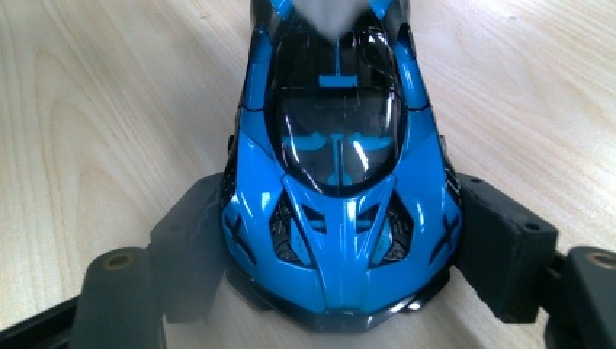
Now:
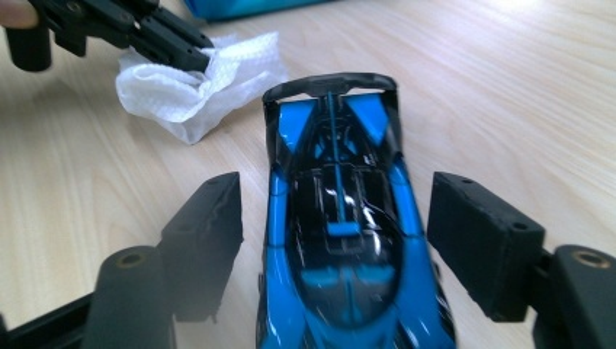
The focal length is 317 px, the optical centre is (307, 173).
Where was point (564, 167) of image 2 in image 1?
[579, 75]
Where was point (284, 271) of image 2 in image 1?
[260, 134]
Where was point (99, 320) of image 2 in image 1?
on the gripper
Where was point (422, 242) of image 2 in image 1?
[427, 113]
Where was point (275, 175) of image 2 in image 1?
[257, 42]
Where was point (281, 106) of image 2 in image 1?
out of view
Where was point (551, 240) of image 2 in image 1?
[561, 142]
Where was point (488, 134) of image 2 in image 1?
[499, 39]
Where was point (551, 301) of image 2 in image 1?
on the gripper
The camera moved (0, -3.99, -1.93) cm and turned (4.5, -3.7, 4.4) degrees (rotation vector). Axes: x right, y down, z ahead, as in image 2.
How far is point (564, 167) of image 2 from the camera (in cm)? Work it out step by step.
In image 1: (579, 75)
Lens distortion: small
Corrected for the turn = (579, 75) rotated by (-4.5, 3.7, -4.4) degrees = (601, 75)
Disparity in y = 75 - 167 = -92 px
Pixels from centre = 75 - 173 = -98 px
Depth = (focal length × move down - pixels from centre × move ahead) / disparity = (317 × (-3.99) - (-98) × (-1.93)) / (-92) = (-1264.83 - 189.14) / (-92) = -1453.97 / (-92) = 15.8 cm
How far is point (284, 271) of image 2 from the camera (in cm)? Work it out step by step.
In image 1: (260, 134)
Lens distortion: small
Corrected for the turn = (260, 134) rotated by (-4.5, 3.7, -4.4) degrees = (279, 162)
Disparity in y = 162 - 271 = -109 px
Pixels from centre = 162 - 173 = -11 px
Depth = (focal length × move down - pixels from centre × move ahead) / disparity = (317 × (-3.99) - (-11) × (-1.93)) / (-109) = (-1264.83 - 21.23) / (-109) = -1286.06 / (-109) = 11.8 cm
